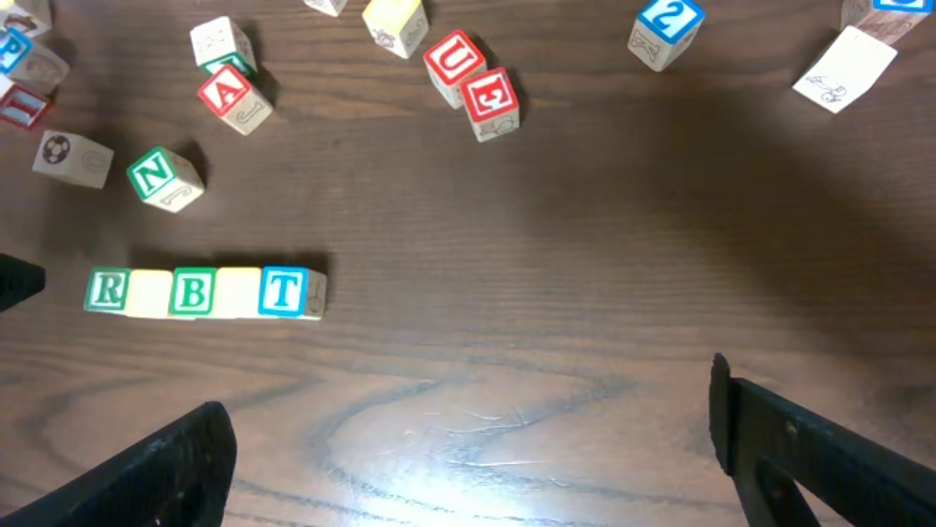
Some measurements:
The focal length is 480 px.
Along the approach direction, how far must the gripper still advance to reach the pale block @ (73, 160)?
about 0.252 metres

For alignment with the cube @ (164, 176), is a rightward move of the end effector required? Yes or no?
no

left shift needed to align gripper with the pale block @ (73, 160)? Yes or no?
yes

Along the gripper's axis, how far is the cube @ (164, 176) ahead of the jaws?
about 0.234 metres

